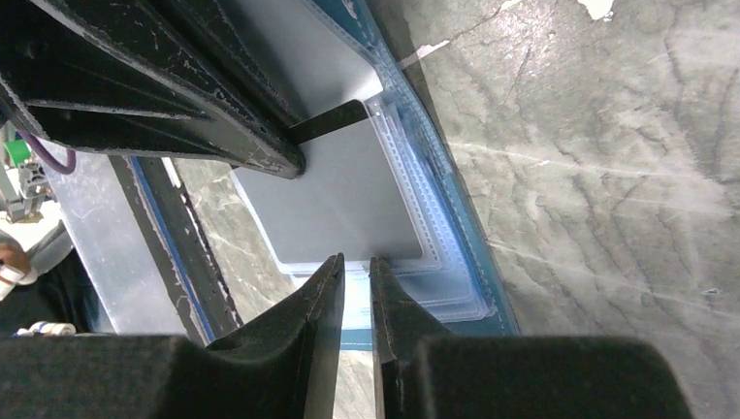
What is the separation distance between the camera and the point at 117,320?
2.067 feet

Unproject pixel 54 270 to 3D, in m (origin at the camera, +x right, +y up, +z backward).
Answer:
(-0.713, -0.137, -0.944)

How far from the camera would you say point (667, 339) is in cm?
10.0

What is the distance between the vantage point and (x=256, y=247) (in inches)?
9.21

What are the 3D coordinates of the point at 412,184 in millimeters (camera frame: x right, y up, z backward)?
(14, 8, -135)

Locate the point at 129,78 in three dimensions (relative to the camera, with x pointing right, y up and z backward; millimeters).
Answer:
(-70, 38, -122)

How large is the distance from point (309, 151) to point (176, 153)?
0.046 metres

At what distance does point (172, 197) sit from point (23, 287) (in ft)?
2.919

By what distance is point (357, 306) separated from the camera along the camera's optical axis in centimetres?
17.6

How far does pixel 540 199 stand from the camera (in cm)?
11.0

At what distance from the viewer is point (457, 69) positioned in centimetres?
11.4

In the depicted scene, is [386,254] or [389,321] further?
[386,254]

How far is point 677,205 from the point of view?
89mm

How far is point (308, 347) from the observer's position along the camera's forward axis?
0.074 m

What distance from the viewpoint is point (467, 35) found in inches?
4.29

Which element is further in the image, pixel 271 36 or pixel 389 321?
pixel 271 36

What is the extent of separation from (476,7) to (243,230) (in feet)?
0.575

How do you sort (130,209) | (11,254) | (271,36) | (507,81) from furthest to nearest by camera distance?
(11,254) > (130,209) > (271,36) > (507,81)

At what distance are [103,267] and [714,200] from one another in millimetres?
646

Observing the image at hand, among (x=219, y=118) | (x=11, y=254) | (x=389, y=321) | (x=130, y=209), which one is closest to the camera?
(x=389, y=321)

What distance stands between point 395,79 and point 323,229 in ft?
0.224

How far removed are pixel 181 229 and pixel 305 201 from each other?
0.585 ft

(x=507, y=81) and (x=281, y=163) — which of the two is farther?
(x=281, y=163)
